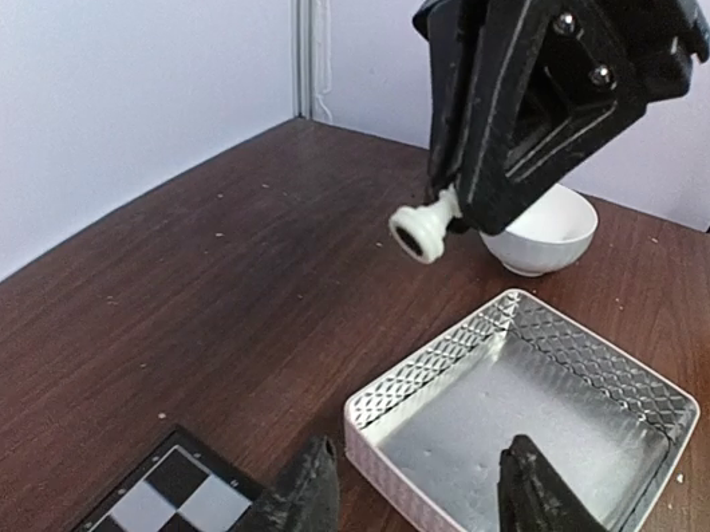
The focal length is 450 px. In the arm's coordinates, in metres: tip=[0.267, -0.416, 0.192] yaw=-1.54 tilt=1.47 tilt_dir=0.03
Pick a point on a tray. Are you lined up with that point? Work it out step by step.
Tray: at (509, 412)
Where the gripper would land if it went straight down: below the picture
Error right in the picture ~ 0.072 m
Error up in the picture ~ 0.134 m
Picture right, in the arm's axes = (cos(yaw), sin(yaw)) = (cos(-1.54), sin(-1.54)) = (0.031, -1.000)
Picture up, in the arm's axes = (-sin(yaw), cos(yaw)) = (1.000, 0.031)
Move = error right * picture right + error up * picture up = 0.072 * (0.031, -1.000) + 0.134 * (1.000, 0.031) = (0.136, -0.068) m
New position = tip + move = (0.267, -0.416) + (0.136, -0.068) = (0.403, -0.484) m
Distance to move = sqrt(0.136**2 + (-0.068)**2) = 0.152 m
Lined up (within 0.02 m)? 0.152 >= 0.02, so no
